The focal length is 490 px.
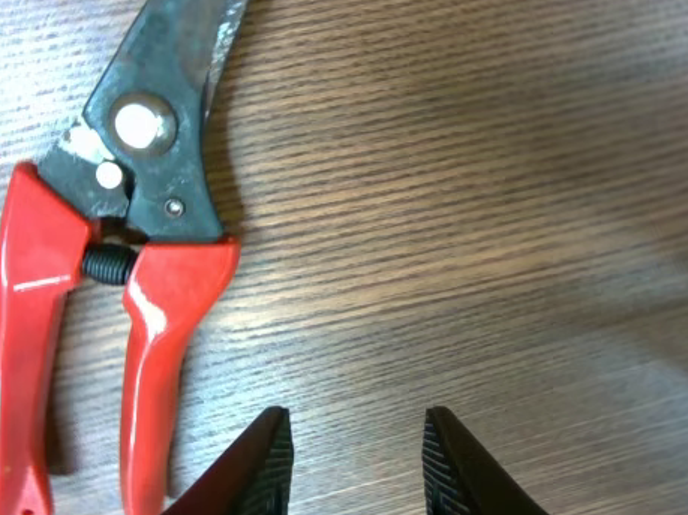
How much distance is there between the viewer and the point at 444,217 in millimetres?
126

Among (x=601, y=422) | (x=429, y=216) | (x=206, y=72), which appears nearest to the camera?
(x=206, y=72)

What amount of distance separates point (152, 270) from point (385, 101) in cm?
6.7

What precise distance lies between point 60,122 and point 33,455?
8.7 cm

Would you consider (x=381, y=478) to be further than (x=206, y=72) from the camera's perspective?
Yes

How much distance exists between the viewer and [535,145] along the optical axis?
4.76 inches

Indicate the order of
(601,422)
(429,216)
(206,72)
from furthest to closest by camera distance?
(601,422) → (429,216) → (206,72)

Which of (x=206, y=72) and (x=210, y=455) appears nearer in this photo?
(x=206, y=72)

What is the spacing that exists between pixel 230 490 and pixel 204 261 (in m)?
0.059

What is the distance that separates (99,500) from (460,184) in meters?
0.141

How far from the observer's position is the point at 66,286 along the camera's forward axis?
114 millimetres

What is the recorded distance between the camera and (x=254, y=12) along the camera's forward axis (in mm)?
109

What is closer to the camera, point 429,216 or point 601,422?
point 429,216

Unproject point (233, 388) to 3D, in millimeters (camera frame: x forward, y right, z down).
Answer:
(138, -31, 37)

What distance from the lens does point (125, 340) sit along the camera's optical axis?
13.2cm

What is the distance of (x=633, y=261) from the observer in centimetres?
13.2

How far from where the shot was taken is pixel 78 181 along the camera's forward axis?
0.350ft

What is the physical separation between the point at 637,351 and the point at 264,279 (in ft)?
0.366

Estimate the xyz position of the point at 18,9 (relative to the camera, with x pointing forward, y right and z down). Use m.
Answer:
(0.107, -0.070, -0.054)

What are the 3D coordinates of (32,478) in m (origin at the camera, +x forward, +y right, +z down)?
(0.132, -0.083, 0.059)

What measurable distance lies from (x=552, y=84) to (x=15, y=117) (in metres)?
0.127

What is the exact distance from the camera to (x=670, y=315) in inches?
5.44

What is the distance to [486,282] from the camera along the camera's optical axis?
13.2 centimetres
